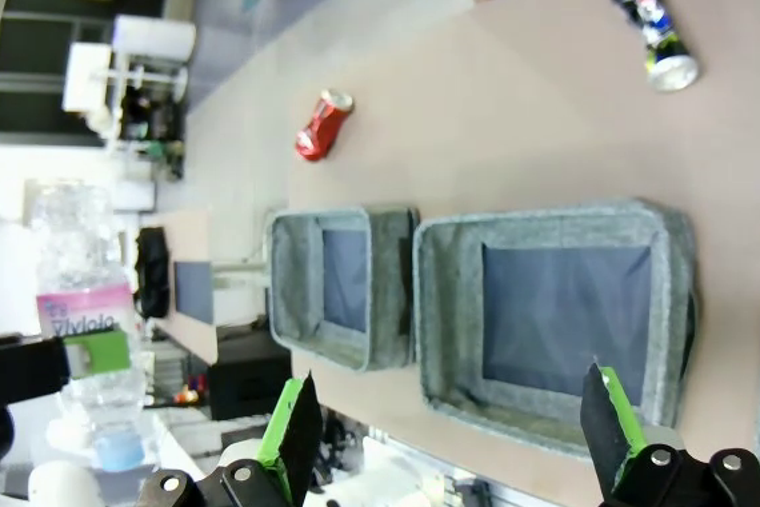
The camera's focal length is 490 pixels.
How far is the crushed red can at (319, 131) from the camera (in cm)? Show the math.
Real size ≈ 12.8 cm
Edges: (304, 158), (342, 92)
Size in the image = √((342 − 304)² + (158 − 92)²) = 76 px
Distance from the camera = focal length × real size ÷ size in the image = 490 × 12.8 ÷ 76 = 82.5 cm
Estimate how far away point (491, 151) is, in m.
0.564
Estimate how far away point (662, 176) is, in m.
0.409
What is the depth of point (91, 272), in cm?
22.9
